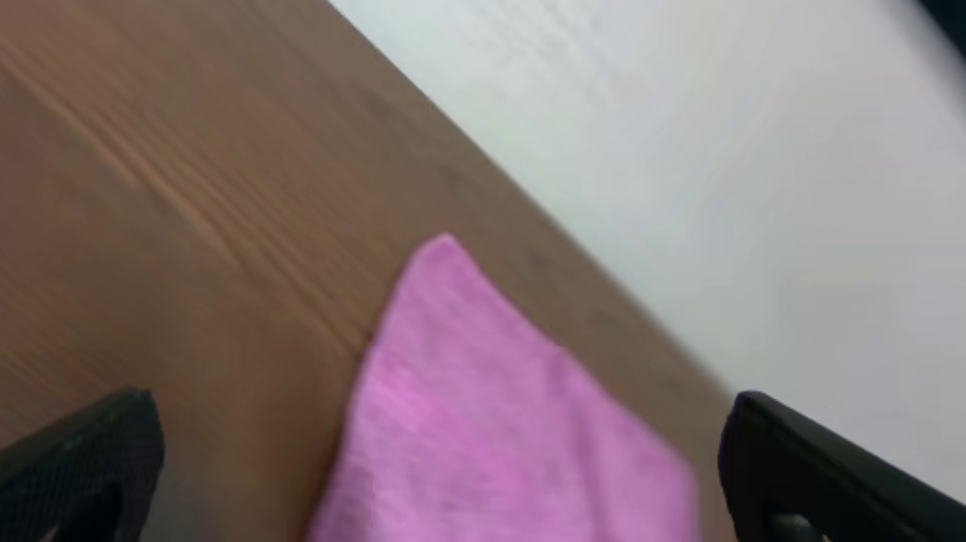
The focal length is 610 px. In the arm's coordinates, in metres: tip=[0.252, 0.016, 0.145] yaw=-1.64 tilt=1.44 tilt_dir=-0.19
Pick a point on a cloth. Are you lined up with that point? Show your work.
Cloth: pixel (496, 450)
Going straight down, the gripper lands: below the picture
Gap right in the picture: about 0.190 m
Gap up in the picture: about 0.145 m
Picture right, in the arm's axes = (cos(yaw), sin(yaw)) = (cos(-1.64), sin(-1.64)) = (-0.069, -0.998)
Picture up, in the arm's axes = (-sin(yaw), cos(yaw)) = (0.998, -0.069)
Move = gap right * picture right + gap up * picture up = 0.190 * (-0.069, -0.998) + 0.145 * (0.998, -0.069) = (0.132, -0.200) m
Goal = tip + move = (0.252, 0.016) + (0.132, -0.200) = (0.384, -0.184) m
Distance to move = sqrt(0.132^2 + (-0.200)^2) = 0.240 m
Lined up (within 0.02 m)? 0.240 >= 0.02, so no
